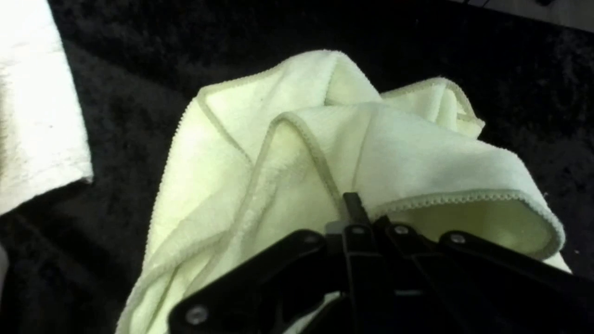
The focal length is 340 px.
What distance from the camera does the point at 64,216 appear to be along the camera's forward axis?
18.4cm

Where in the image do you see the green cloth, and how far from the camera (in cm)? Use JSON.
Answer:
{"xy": [343, 153], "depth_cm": 17.8}

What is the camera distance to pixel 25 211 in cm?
18.2

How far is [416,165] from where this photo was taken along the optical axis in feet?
0.489

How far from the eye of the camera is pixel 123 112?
0.208 meters

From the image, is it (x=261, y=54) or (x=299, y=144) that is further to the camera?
(x=261, y=54)

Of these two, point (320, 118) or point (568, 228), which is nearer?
point (320, 118)

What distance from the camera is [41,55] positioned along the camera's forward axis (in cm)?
20.8

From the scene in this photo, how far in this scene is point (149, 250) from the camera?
0.178 m

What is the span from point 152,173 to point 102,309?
0.075 metres

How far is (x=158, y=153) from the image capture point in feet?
0.664

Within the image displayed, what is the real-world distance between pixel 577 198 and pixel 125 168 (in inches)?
11.41

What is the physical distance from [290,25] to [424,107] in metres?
0.111

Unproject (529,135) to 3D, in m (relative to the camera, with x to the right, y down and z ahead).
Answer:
(0.163, -0.023, 0.240)

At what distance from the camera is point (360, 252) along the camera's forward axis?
107 millimetres

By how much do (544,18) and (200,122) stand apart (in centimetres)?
28.6

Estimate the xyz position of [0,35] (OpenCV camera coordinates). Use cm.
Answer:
(-17.8, -8.0, 20.4)
